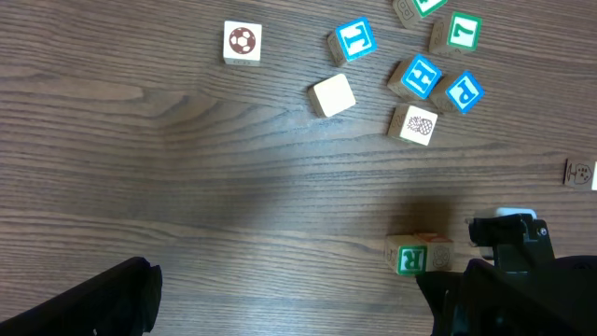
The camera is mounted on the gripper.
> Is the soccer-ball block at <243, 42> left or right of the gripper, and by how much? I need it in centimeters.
left 4.5 centimeters
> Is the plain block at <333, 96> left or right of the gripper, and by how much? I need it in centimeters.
right 3.0 centimeters
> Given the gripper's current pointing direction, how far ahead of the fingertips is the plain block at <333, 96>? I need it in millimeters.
194 millimeters
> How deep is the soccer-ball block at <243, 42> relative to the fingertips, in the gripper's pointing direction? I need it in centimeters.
19.9 centimeters
